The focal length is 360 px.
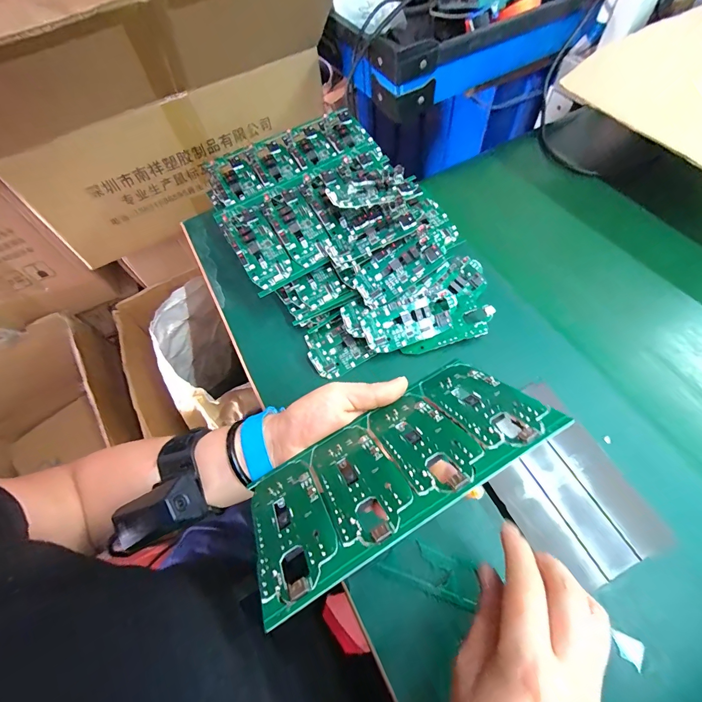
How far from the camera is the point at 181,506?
0.245m

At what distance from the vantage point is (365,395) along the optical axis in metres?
0.271

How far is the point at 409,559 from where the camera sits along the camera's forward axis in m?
0.290

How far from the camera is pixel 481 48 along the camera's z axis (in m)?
0.515

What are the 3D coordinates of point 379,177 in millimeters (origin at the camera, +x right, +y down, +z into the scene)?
(31, -188, 389)

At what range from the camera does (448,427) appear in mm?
233

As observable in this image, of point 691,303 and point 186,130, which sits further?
point 186,130

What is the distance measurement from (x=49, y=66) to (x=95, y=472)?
1.268 feet

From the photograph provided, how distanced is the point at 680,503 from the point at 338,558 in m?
0.314

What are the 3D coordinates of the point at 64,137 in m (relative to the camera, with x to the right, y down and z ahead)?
(-0.361, -0.269, 0.451)

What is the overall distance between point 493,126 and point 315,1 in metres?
0.424

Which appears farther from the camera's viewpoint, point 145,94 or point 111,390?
point 111,390

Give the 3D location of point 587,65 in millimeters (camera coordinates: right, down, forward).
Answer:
(297, -358, 449)

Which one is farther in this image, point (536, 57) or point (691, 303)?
point (536, 57)

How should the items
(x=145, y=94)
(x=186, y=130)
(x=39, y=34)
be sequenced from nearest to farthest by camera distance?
(x=39, y=34) < (x=145, y=94) < (x=186, y=130)

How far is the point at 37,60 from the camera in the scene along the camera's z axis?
331 mm

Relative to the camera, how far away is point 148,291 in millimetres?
748

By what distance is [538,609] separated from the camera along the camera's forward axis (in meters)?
0.188

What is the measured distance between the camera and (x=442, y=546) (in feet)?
0.956

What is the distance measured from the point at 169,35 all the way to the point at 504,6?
1.520ft

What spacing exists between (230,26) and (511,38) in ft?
1.319

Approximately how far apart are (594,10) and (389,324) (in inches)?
24.39

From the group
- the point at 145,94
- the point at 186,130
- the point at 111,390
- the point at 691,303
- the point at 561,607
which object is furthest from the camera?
the point at 111,390
